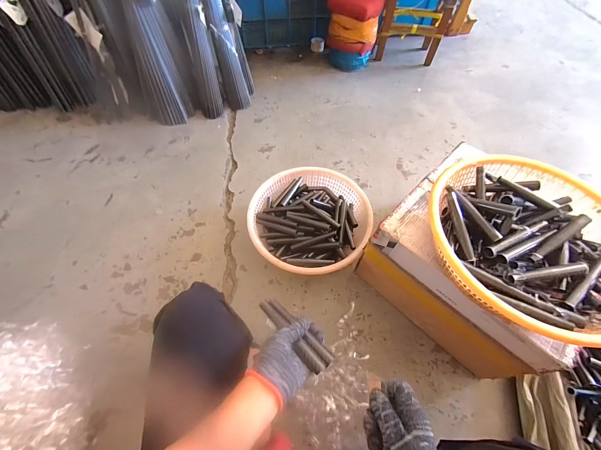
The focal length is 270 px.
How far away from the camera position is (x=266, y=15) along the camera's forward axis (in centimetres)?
145.5

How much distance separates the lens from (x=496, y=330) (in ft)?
1.917

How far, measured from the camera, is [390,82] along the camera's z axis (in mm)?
1455

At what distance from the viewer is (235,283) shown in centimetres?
89.2

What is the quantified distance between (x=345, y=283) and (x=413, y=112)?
3.224ft

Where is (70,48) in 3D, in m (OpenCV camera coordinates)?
(-1.020, -0.782, 1.188)

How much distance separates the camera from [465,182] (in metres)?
0.645

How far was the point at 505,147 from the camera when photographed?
1261mm

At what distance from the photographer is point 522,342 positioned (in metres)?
0.554

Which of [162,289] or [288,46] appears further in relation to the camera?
[288,46]

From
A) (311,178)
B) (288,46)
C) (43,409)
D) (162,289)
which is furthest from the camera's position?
(288,46)

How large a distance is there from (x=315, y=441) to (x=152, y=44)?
151.3 cm

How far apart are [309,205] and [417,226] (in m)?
0.346

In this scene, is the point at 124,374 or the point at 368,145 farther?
the point at 368,145

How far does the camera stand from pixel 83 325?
0.803 metres

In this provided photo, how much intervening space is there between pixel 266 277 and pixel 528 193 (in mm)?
731

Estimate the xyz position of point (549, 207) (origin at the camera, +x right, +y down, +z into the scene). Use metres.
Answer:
(0.537, -0.037, 0.578)

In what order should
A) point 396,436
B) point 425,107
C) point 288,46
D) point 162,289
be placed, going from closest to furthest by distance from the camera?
point 396,436
point 162,289
point 425,107
point 288,46

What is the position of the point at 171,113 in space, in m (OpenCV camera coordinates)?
(-0.595, -0.514, 1.234)

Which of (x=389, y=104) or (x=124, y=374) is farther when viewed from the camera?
(x=389, y=104)

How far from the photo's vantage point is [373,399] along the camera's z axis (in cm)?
35.5

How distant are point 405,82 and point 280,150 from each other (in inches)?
32.93

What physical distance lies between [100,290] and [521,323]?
109.1 cm
